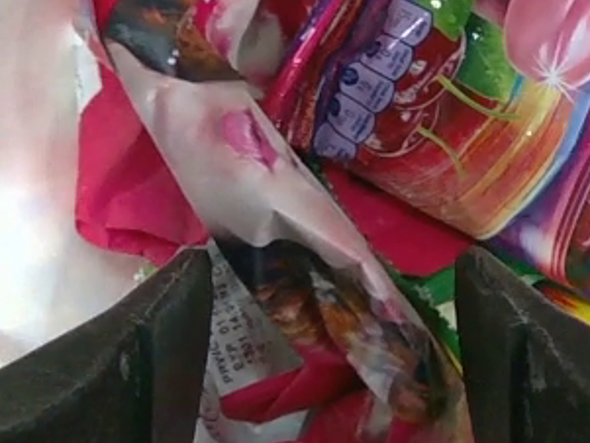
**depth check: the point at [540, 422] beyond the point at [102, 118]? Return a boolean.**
False

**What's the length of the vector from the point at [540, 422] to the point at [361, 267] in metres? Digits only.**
0.053

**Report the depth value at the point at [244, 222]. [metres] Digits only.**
0.140

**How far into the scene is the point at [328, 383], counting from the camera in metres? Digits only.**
0.150

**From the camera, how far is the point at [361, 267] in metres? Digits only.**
0.138

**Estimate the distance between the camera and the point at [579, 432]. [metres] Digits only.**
0.076

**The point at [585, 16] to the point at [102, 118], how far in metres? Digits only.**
0.108

